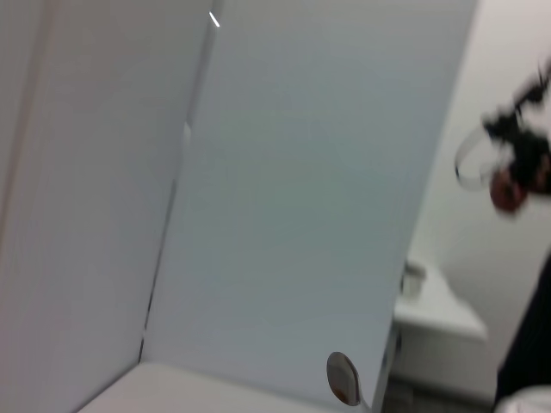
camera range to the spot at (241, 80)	88.7 cm
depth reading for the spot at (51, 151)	51.6 cm
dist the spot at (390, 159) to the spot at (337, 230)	14.5 cm
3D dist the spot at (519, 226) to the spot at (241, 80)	182.7 cm
